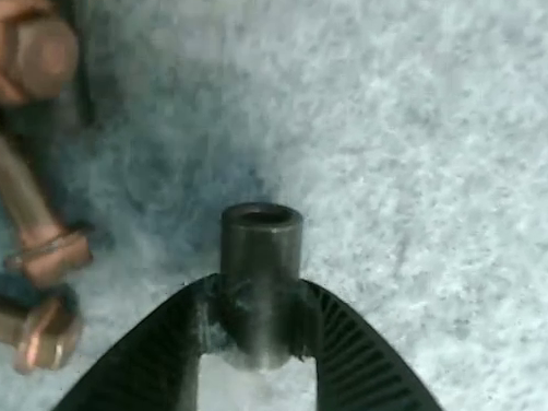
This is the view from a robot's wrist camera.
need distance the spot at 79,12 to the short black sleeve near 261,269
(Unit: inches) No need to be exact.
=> 3 in
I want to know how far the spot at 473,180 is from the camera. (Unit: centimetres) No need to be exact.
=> 12 cm
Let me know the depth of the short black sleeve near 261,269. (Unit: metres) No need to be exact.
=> 0.10 m
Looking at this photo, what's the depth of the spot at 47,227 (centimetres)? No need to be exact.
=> 11 cm
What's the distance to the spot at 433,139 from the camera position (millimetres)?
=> 118 mm
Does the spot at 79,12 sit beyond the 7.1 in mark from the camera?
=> no
